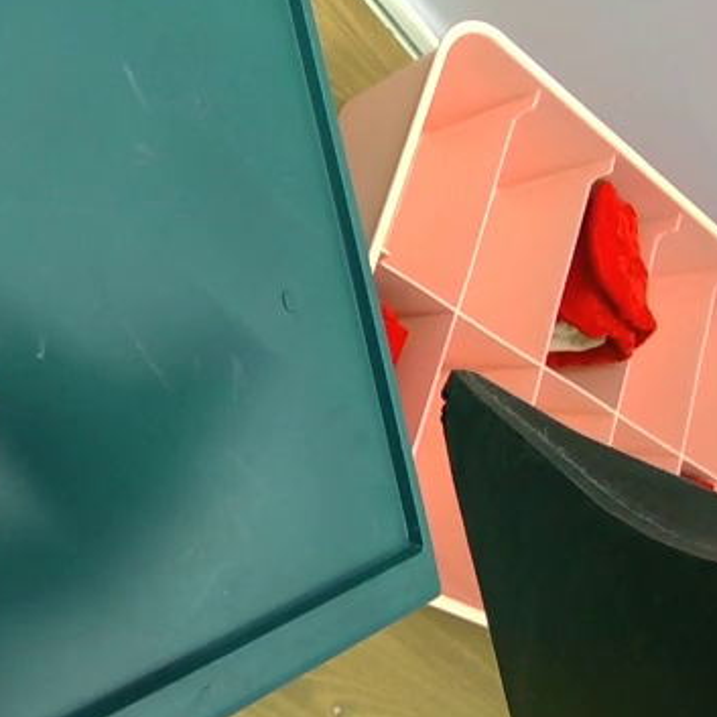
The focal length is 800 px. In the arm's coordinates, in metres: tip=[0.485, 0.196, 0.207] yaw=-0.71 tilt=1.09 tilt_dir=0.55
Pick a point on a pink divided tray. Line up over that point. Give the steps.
Pink divided tray: at (476, 161)
Spot straight below the gripper: (152, 392)
Gap right in the image ≈ 0.215 m
Gap up in the image ≈ 0.109 m
Image right, in the arm's axes = (cos(yaw), sin(yaw)) = (cos(-0.71), sin(-0.71)) = (0.758, -0.652)
Image up, in the arm's axes = (-sin(yaw), cos(yaw)) = (0.652, 0.758)
Move = gap right * image right + gap up * image up = 0.215 * (0.758, -0.652) + 0.109 * (0.652, 0.758) = (0.234, -0.058) m
New position = tip + move = (0.485, 0.196) + (0.234, -0.058) = (0.719, 0.138) m
Distance to move = sqrt(0.234^2 + (-0.058)^2) = 0.241 m
Already lined up (within 0.02 m)? 0.241 >= 0.02, so no
